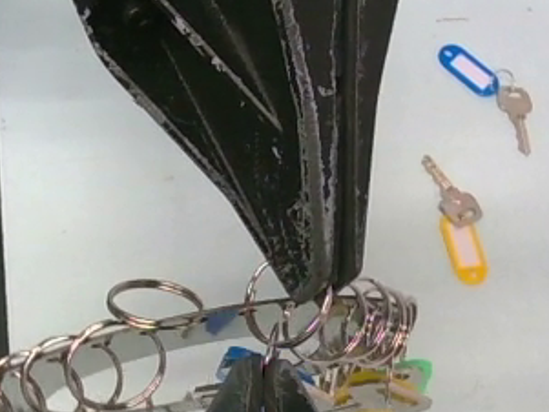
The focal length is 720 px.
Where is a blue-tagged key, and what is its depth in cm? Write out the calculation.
Position in the image: (456, 59)
Opposite edges: (442, 50), (494, 90)
Size in pixels = √((494 − 442)² + (90 − 50)²) = 66 px
Actual size ≈ 4.5 cm
Depth = focal length × actual size ÷ size in pixels = 720 × 4.5 ÷ 66 = 49.1 cm
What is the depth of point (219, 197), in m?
0.428
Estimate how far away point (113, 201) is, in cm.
41.3
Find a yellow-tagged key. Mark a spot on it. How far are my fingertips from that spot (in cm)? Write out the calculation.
Where the fingertips would meet: at (263, 373), depth ≈ 14.9 cm
Yellow-tagged key: at (462, 241), depth ≈ 44.3 cm
Ahead = object depth − fingertip depth = 44.3 − 14.9 = 29.4 cm
Right of the fingertips ≈ 12.1 cm
Down from the fingertips ≈ -4.8 cm
Total distance = √(ahead² + right² + down²) = √(29.4² + 12.1² + (-4.8)²) = 32.2 cm
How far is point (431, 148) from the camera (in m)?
0.464
